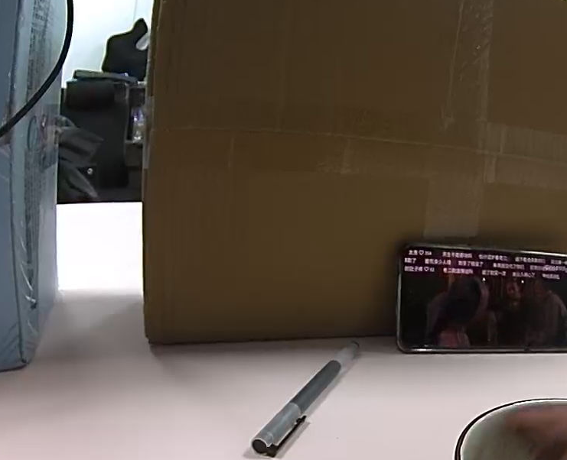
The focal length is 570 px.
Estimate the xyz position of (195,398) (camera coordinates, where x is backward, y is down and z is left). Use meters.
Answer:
(-0.303, 0.091, 0.050)

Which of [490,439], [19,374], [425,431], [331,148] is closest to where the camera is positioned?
[490,439]

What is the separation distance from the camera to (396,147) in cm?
37.5

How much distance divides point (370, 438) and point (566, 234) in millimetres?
261

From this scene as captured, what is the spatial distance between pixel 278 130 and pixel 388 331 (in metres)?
0.165

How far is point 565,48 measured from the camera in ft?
1.281

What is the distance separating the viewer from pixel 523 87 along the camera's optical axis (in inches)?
15.26

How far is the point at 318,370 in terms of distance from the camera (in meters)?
0.343

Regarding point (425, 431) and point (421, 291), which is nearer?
point (425, 431)

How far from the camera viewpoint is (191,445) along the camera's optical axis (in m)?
0.254

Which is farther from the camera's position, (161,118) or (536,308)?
(536,308)

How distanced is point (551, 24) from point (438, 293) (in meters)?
0.228

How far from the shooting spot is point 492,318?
38.6 centimetres

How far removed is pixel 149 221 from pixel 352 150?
0.446 ft

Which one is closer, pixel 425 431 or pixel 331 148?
pixel 425 431

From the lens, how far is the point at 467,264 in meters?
0.387

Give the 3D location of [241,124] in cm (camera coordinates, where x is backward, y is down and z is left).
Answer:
(-34.9, -6.6, 2.7)

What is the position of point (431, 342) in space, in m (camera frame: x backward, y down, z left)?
(-0.380, 0.077, -0.102)

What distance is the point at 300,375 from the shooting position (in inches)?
13.21

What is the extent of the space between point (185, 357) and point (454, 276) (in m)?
0.191

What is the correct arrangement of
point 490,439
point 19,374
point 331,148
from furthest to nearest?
point 331,148, point 19,374, point 490,439

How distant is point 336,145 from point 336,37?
7.1 centimetres

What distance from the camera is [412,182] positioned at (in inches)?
15.08
